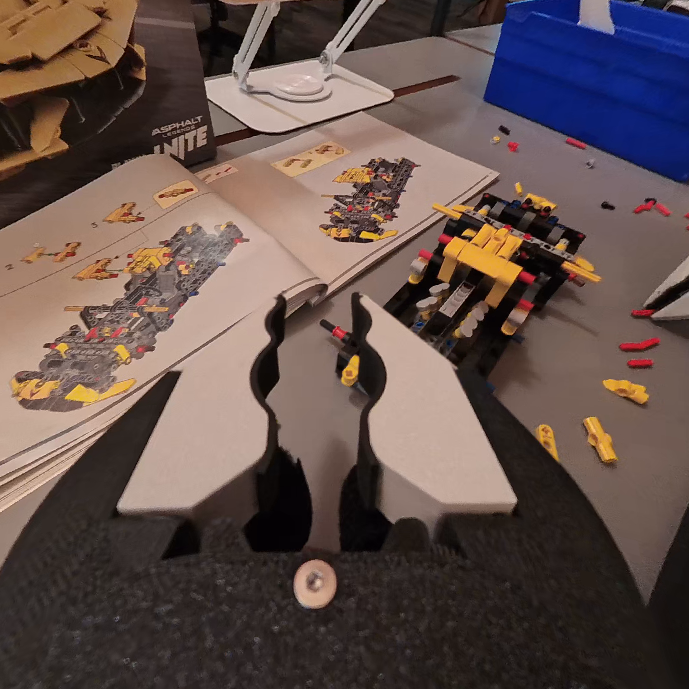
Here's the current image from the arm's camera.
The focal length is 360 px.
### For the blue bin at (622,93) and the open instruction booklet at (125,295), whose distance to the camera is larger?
The blue bin

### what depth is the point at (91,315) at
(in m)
Approximately 0.220 m

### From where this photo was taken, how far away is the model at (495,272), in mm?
Approximately 198 mm

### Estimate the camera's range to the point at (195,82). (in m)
Approximately 0.294 m

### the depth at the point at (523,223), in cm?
Approximately 30.2 cm

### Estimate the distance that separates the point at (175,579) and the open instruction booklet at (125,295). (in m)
Approximately 0.226 m

